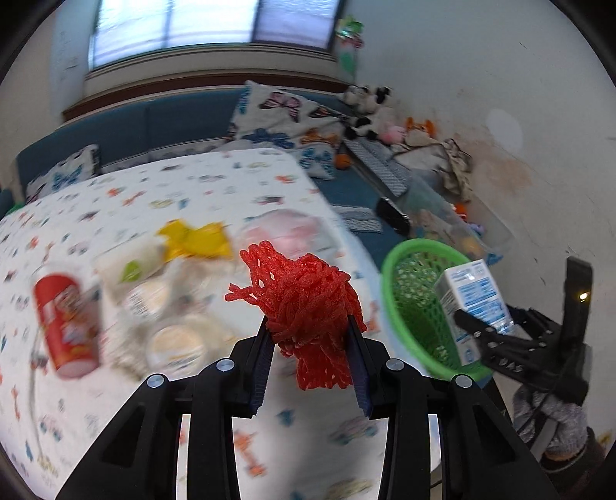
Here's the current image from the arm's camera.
[request] From the camera's viewpoint, is the spot at x=289, y=254 closer in than the spot at x=400, y=119?
[reply] yes
[request] Less than 65 cm from the camera: is that where the spot at x=345, y=122 is?
[reply] no
[request] What is the distance between the camera and the spot at x=175, y=387?
[reply] 6.5 cm from the camera.
[request] So is the spot at x=201, y=251 further from the camera than 10 cm, would you say?
[reply] yes
[request] Can you tell me which is farther away, the spot at x=218, y=263 or the spot at x=240, y=371?
[reply] the spot at x=218, y=263
